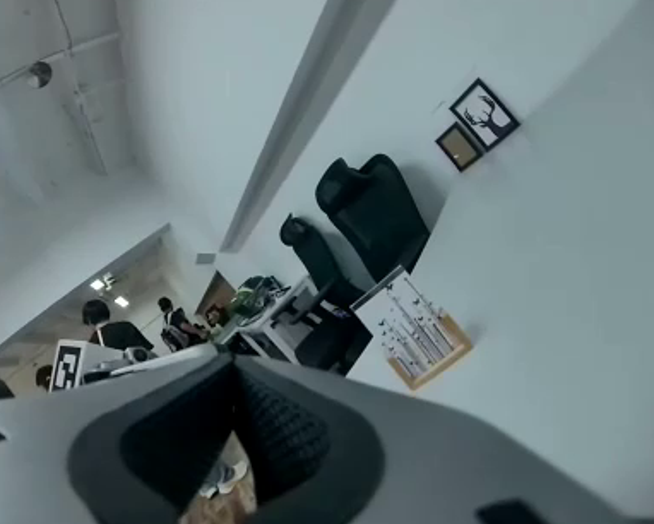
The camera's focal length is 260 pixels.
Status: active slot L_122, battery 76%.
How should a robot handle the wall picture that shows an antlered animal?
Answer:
Gently, by the edges of its frame
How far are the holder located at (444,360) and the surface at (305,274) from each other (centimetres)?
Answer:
160.5 centimetres.
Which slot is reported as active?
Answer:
L_122
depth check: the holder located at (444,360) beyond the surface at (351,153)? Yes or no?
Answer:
No.
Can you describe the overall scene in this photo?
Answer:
This is a tilted view of an indoor workspace with pale walls, dark office chairs and a white desk. A light wooden piece with a panel of slender dark shapes is near the centre right, and a few people are in the background. A dark gripper fills part of the foreground.
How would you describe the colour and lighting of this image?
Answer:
The image is dim and slightly soft, with a cool, bluish-grey tint.
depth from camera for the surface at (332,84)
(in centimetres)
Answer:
93.6 centimetres.
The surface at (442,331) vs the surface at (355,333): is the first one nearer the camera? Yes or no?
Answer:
Yes.
